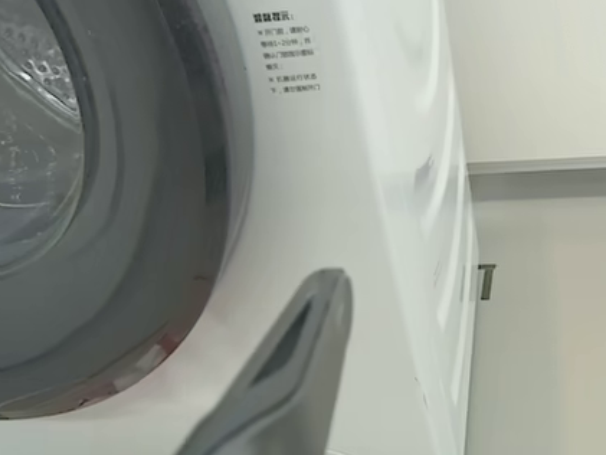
Please report the distance between the lens and pixel (307,233).
Answer:
43.5 centimeters
Depth estimate for pixel (65,347), please.
Answer:
48.2 centimeters
Need depth of pixel (569,235) from the camera.
Answer:
92.8 centimeters
I'd like to know how much farther pixel (585,385) is than pixel (385,153) from where the camera is.
Answer:
28.5 centimeters
camera to pixel (537,409) distance pls
Answer:
68.5 centimeters
Estimate the camera's range to pixel (505,160).
Answer:
99.2 centimeters
